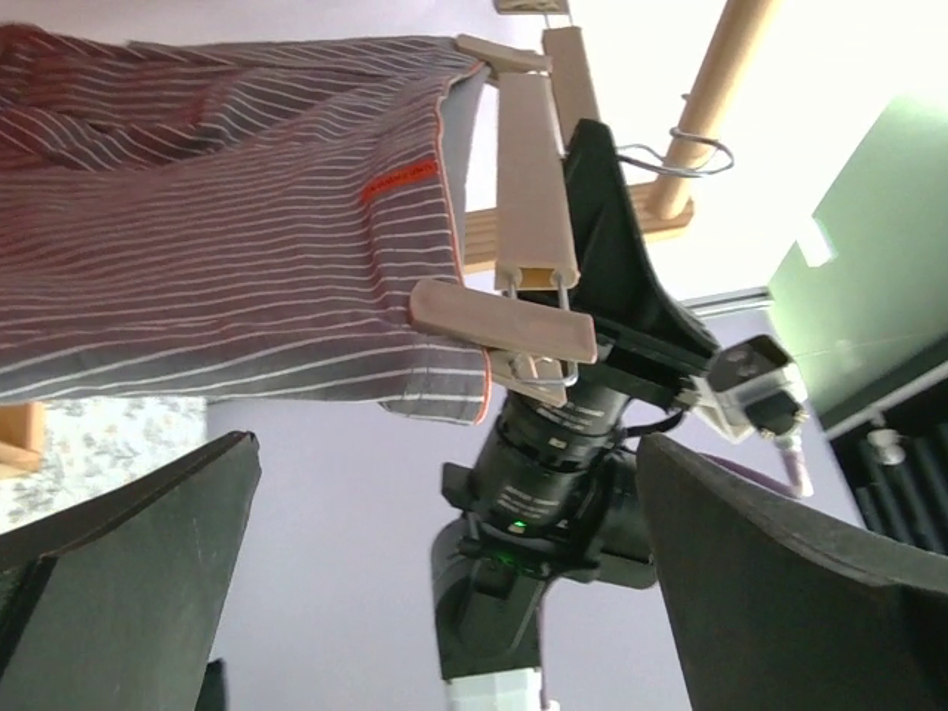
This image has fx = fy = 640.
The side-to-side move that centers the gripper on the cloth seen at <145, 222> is 9.9 cm left.
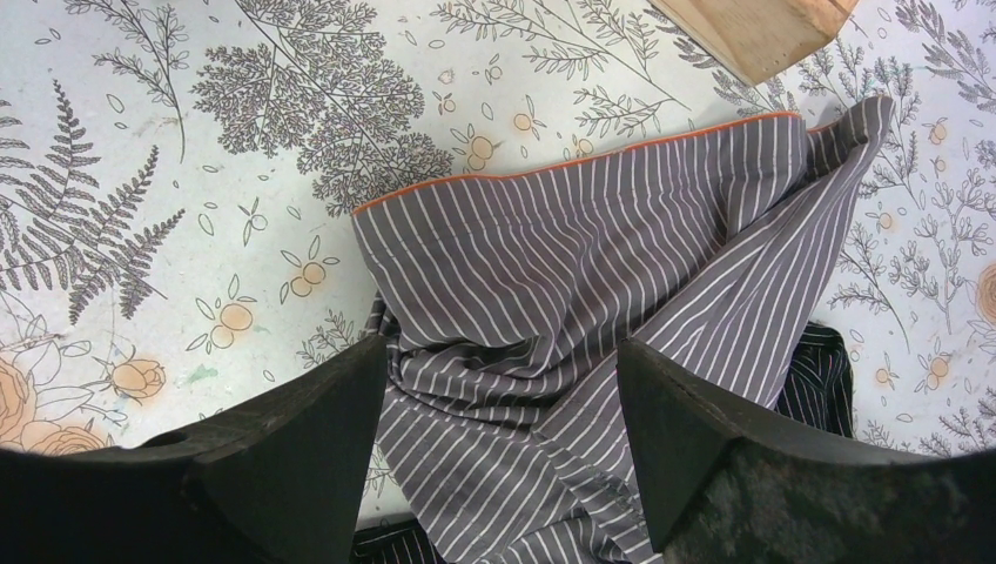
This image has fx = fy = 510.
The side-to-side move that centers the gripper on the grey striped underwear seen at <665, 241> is 7.8 cm right.
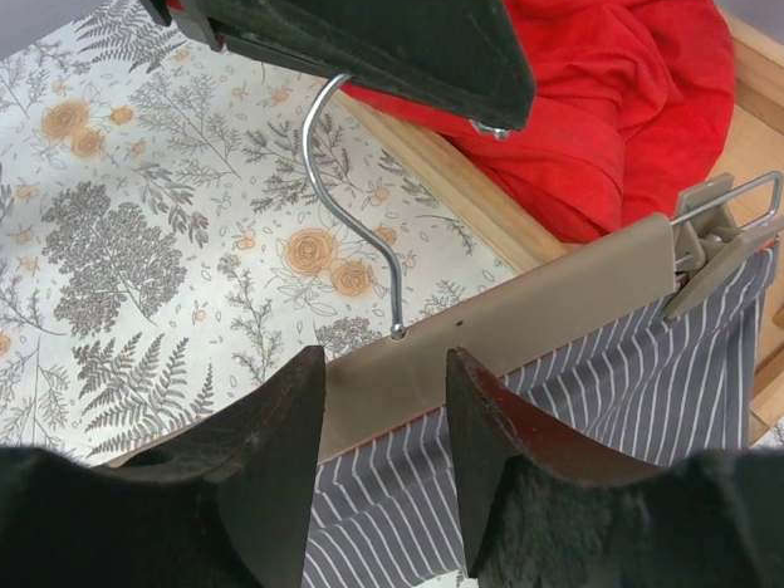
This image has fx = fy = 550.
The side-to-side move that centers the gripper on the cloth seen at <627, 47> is 16.9 cm right.
